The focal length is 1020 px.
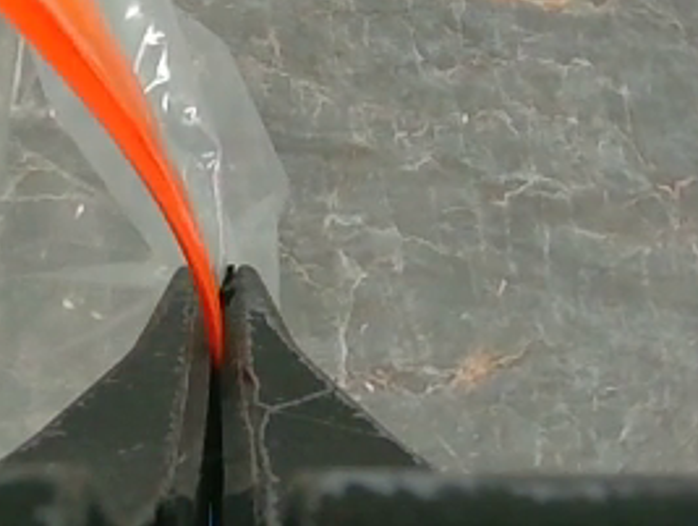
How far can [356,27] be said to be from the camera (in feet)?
1.36

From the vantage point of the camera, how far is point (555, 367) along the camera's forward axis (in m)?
0.44

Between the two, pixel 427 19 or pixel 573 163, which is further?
pixel 573 163

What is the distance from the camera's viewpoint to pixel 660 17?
518 mm

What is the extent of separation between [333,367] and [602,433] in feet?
0.44

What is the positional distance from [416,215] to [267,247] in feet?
0.23

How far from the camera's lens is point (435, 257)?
41.7 cm

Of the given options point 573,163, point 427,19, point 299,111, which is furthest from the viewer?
point 573,163

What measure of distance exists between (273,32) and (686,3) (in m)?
0.25

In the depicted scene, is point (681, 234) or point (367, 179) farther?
point (681, 234)

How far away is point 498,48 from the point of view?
455 millimetres

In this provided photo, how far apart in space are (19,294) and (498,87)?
23.1cm

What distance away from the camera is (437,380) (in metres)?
0.41

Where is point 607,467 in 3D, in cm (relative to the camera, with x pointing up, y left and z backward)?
(-8.3, -10.6, -44.7)

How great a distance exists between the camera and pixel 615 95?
490mm

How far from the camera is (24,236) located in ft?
1.07

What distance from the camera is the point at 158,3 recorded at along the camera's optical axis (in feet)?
1.21

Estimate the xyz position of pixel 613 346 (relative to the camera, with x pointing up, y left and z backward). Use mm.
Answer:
(-35, -112, -460)

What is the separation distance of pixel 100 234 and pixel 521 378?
185mm

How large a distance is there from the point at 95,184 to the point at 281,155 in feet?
0.25

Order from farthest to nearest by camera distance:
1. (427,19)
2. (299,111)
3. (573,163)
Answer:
(573,163), (427,19), (299,111)

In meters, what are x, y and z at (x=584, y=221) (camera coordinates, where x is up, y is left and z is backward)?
(0.020, -0.102, -0.464)
